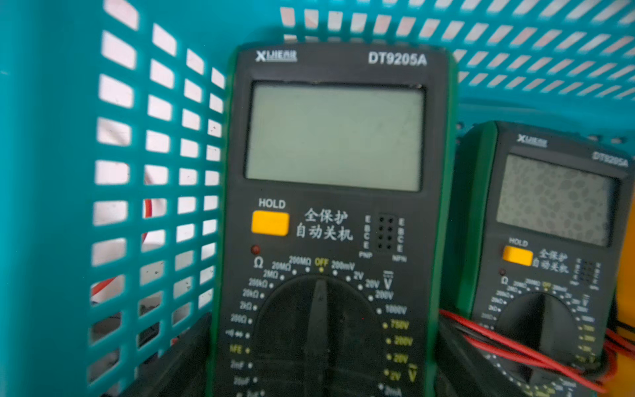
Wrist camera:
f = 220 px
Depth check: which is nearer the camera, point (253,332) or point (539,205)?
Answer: Point (253,332)
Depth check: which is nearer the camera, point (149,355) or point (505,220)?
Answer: Point (149,355)
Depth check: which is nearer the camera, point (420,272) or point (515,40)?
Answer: Point (420,272)
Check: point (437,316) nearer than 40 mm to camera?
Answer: Nope
